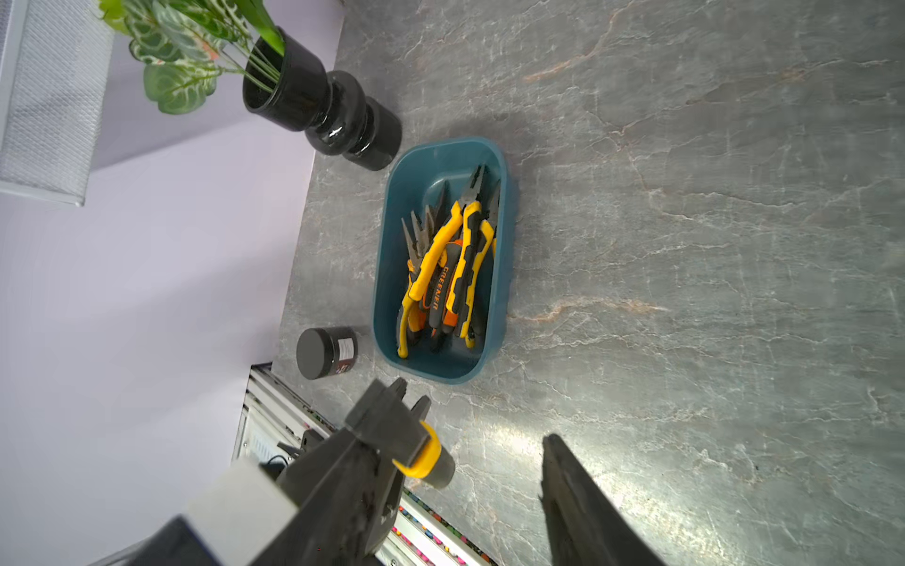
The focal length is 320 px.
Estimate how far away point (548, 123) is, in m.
0.361
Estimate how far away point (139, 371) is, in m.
0.513
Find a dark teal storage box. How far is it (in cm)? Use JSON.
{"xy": [431, 163], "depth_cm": 39.4}
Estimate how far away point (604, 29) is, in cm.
33.8
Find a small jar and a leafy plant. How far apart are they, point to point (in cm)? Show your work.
Small jar: at (328, 346), depth ≈ 45.1 cm
Leafy plant: at (184, 34), depth ≈ 31.0 cm
Difference in the image plane ≈ 32.7 cm
Depth difference = 45.1 − 31.0 = 14.1 cm
Distance = √(difference in the image plane² + depth difference²) = √(32.7² + 14.1²) = 35.6 cm
